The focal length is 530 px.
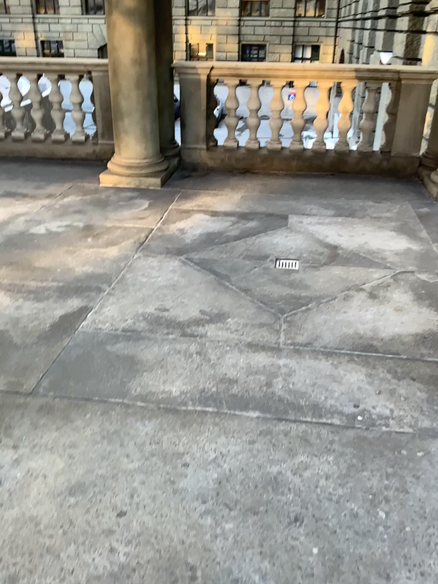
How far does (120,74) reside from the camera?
4572 millimetres

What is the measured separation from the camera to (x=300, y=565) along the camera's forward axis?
1.48 meters

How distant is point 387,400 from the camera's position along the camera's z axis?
6.95 feet

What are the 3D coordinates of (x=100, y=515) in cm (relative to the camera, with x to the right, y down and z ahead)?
(-36, 68, 162)

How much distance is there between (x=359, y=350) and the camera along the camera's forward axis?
2.44 metres

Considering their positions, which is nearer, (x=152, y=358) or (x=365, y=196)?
(x=152, y=358)

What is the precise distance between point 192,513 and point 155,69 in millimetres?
4044

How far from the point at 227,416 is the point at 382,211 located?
2.83 metres

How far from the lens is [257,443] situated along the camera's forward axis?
1910mm

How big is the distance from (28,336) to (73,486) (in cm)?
100

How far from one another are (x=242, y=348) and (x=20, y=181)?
3359mm

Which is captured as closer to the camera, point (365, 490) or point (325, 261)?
point (365, 490)

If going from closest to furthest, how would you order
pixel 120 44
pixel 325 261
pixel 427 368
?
pixel 427 368 < pixel 325 261 < pixel 120 44

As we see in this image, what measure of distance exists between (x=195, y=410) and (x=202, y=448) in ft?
0.68

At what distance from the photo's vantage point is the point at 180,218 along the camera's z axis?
405cm

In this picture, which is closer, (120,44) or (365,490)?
(365,490)

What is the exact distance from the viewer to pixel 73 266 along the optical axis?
10.7 ft

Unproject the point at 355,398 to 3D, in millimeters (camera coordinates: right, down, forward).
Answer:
(546, 427, 2133)

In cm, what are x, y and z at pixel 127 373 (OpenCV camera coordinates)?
(-39, 35, 228)

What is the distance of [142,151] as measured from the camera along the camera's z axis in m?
4.84

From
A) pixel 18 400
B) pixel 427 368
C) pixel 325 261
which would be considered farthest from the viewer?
pixel 325 261

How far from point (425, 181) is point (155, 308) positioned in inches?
122

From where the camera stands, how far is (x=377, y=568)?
1.48 metres
